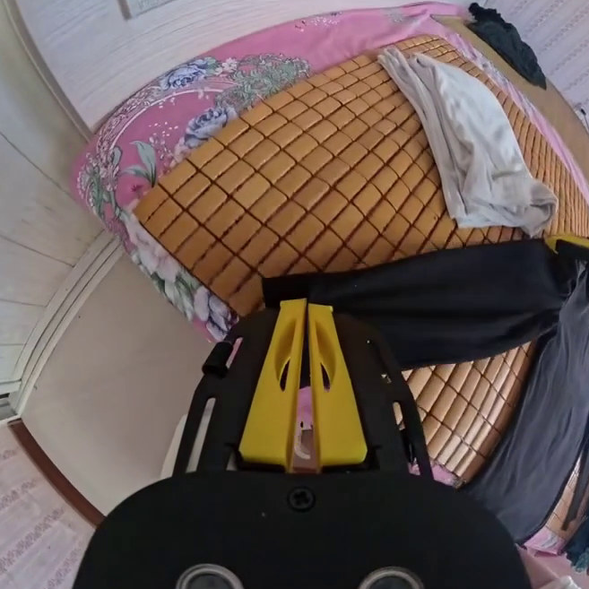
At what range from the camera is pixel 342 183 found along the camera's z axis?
12.84 inches

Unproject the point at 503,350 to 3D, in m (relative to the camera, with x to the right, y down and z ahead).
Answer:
(0.342, 0.092, 0.321)

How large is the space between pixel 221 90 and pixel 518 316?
2.072 ft

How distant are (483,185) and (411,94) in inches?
9.03

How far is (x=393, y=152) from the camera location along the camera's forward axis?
0.35 meters

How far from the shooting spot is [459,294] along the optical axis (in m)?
0.32

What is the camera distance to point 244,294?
28.9 cm

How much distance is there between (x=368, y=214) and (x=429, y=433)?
0.33 m

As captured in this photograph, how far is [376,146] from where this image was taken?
1.134ft

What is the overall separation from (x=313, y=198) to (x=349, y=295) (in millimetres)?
135

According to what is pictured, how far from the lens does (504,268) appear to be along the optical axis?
344mm

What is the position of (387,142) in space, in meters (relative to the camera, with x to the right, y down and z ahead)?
(0.146, -0.245, 0.347)

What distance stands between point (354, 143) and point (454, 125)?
0.20 meters

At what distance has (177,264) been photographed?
289mm

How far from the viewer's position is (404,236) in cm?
33.2

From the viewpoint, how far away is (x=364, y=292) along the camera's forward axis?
0.957ft

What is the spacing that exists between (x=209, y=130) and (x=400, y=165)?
0.962ft

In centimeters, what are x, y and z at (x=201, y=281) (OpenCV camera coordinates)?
(-11.0, -1.5, 28.8)
